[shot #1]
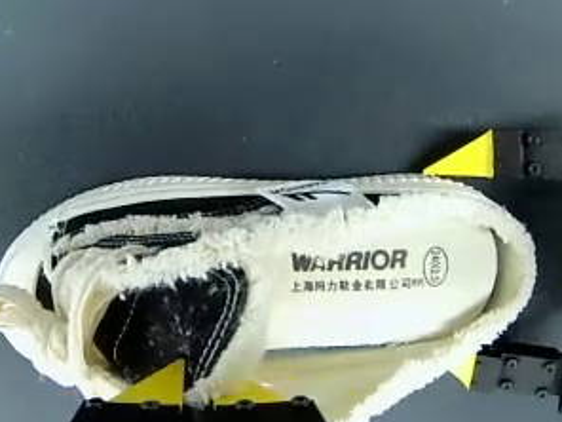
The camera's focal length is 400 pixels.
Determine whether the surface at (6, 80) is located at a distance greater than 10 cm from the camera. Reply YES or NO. YES
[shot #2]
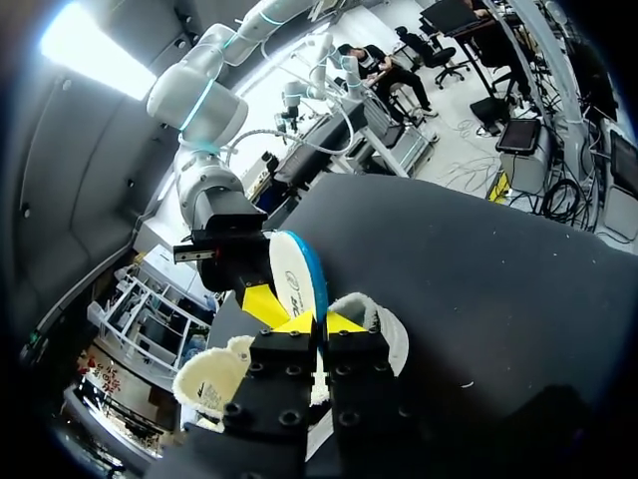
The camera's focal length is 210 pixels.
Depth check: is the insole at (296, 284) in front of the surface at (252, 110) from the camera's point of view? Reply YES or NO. YES
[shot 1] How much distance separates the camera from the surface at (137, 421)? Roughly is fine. Roughly 7 cm
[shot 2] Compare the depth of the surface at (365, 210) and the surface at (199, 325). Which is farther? The surface at (199, 325)
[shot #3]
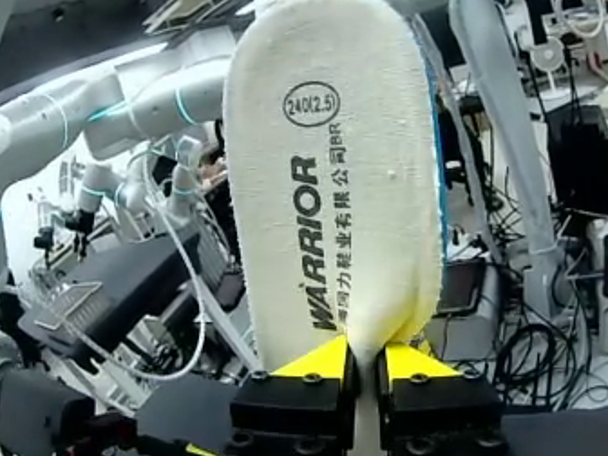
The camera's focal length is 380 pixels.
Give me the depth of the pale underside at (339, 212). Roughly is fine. Roughly 9 cm
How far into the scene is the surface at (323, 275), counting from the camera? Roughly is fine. Roughly 10 cm
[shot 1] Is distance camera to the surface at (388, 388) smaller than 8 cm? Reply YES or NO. NO
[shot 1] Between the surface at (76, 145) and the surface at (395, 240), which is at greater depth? The surface at (76, 145)
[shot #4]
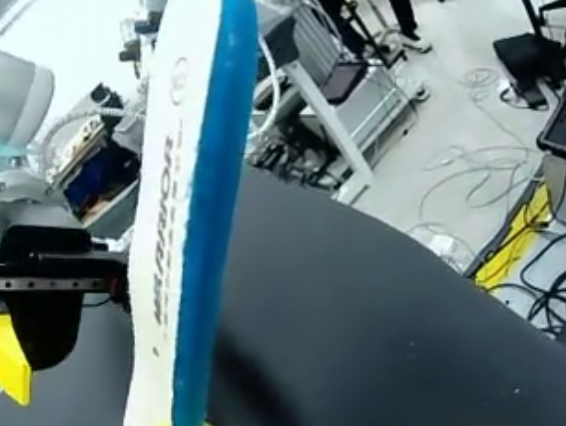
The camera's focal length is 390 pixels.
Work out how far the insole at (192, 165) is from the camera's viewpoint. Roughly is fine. Roughly 7 cm
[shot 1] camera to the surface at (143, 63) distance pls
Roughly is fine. Roughly 19 cm
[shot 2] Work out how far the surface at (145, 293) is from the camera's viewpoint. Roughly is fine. Roughly 239 cm
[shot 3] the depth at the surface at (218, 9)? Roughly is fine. Roughly 490 cm
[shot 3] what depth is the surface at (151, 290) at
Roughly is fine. Roughly 129 cm
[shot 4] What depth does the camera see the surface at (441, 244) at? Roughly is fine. Roughly 123 cm
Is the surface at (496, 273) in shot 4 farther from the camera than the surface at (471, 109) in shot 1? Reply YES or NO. YES
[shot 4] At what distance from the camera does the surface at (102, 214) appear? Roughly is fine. Roughly 133 cm
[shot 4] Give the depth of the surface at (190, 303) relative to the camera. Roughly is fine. Roughly 7 cm
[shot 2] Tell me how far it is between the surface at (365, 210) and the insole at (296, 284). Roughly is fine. Roughly 22 cm
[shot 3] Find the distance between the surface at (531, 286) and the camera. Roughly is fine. Roughly 106 cm
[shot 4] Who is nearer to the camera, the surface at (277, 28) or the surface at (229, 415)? The surface at (229, 415)
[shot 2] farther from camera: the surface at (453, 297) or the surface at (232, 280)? The surface at (232, 280)
